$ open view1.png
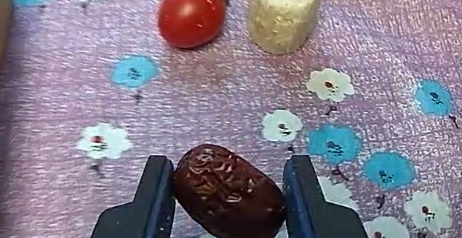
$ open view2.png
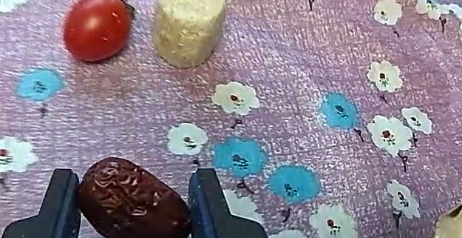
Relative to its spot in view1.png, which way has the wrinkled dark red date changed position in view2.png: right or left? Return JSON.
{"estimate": "left"}
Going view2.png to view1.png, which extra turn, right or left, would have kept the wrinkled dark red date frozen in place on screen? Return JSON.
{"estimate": "right"}
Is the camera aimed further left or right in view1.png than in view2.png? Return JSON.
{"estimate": "left"}
